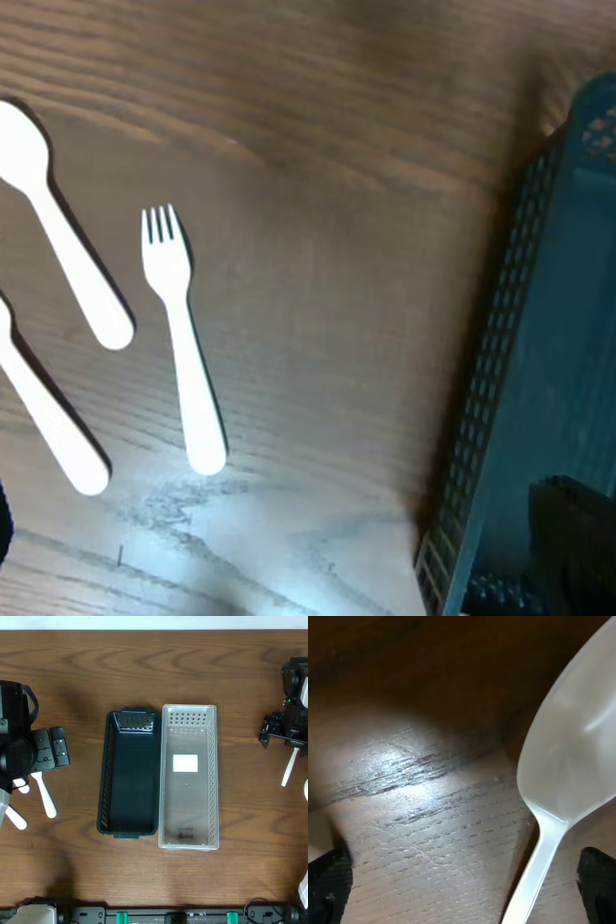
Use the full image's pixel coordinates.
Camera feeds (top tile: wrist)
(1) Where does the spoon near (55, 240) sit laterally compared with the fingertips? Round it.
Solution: 12 centimeters left, roughly.
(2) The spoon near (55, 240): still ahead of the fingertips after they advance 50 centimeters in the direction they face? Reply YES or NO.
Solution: NO.
